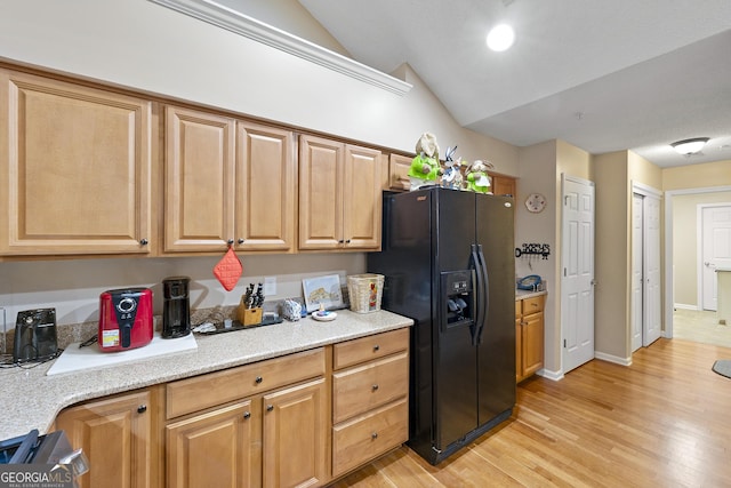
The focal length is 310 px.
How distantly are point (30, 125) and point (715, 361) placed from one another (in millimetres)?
6163

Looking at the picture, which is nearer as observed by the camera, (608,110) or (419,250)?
(419,250)

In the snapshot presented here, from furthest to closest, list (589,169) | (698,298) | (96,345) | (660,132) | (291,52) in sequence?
1. (698,298)
2. (589,169)
3. (660,132)
4. (291,52)
5. (96,345)

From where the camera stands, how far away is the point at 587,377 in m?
3.21

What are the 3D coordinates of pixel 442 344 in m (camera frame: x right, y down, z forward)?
(0.49, 0.64, 1.96)

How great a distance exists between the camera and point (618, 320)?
140 inches

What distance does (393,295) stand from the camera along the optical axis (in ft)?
7.45

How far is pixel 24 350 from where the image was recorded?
1.33m

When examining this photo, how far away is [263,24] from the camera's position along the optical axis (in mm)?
1724

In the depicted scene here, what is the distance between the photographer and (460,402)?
2062mm

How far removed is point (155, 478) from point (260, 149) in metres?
1.62

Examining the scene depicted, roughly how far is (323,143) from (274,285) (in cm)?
102

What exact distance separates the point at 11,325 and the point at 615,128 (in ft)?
14.7

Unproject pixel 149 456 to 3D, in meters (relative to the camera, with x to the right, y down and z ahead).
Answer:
(-0.87, 0.85, 1.23)

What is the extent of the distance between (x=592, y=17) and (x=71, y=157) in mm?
2773

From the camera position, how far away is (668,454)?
205 centimetres

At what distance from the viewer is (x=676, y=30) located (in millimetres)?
1678

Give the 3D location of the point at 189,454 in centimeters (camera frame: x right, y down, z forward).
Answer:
(-75, 90, 131)

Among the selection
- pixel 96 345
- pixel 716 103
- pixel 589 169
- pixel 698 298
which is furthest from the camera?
pixel 698 298

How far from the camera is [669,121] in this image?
2711 mm

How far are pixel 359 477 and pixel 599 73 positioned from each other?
9.77 ft

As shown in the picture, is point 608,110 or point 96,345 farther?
point 608,110

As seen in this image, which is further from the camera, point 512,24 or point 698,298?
point 698,298
